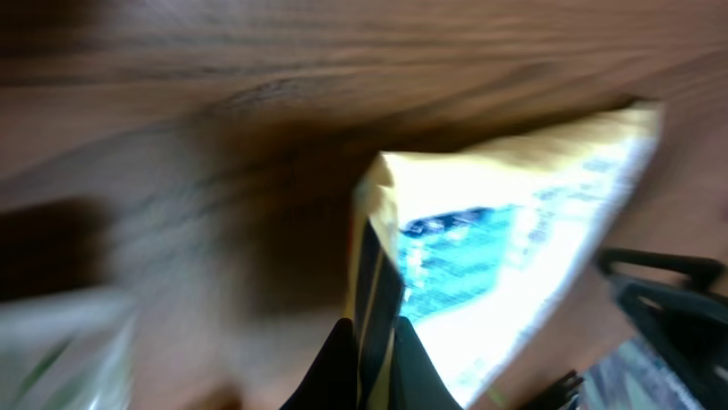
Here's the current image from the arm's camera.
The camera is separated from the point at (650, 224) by 0.359 metres.
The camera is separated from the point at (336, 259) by 0.151 metres.
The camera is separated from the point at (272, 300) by 0.145 metres.
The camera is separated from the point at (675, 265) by 0.259 metres.
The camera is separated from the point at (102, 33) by 0.076 metres.
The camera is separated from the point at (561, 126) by 0.183 metres.
